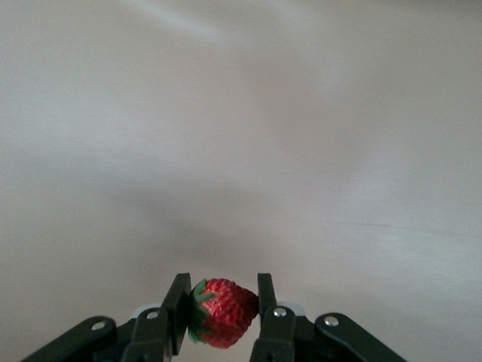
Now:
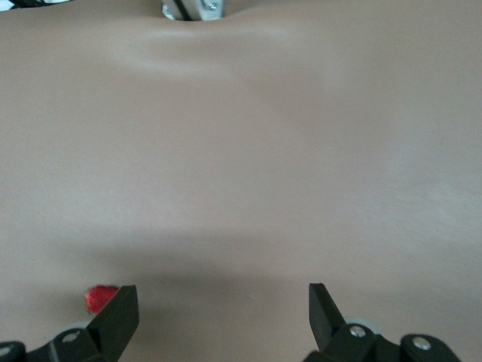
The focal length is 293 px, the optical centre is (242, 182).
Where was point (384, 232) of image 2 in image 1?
[314, 261]
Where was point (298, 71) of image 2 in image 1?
[291, 62]
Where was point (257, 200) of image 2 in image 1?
[201, 185]
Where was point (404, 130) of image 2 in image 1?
[375, 164]
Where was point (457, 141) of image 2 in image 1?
[422, 194]
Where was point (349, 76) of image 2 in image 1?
[341, 87]
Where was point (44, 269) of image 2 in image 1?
out of view
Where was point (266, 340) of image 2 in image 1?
hidden
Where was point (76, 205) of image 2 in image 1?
[16, 126]
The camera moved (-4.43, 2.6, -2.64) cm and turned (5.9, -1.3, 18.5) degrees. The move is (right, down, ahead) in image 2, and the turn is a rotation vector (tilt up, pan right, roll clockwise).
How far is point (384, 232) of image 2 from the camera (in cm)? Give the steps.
Match in image 1: (314, 261)
Lens distortion: small
With the camera's turn undone = (314, 261) rotated by (-5.9, 1.3, -18.5) degrees = (350, 265)
Shift in x = 350 - 384 = -34 px
Pixels from centre = 350 - 242 = 108 px
Depth = (focal length × move right - pixels from centre × move ahead) / shift = (293 × (-4.43) - 108 × (-2.64)) / (-34) = (-1297.99 - (-285.12)) / (-34) = -1012.87 / (-34) = 29.8 cm
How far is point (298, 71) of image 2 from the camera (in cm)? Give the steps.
Match in image 1: (291, 62)
Lens distortion: small
With the camera's turn undone = (291, 62) rotated by (-5.9, 1.3, -18.5) degrees = (261, 85)
Shift in x = 261 - 298 = -37 px
Pixels from centre = 261 - 242 = 19 px
Depth = (focal length × move right - pixels from centre × move ahead) / shift = (293 × (-4.43) - 19 × (-2.64)) / (-37) = (-1297.99 - (-50.16)) / (-37) = -1247.83 / (-37) = 33.7 cm
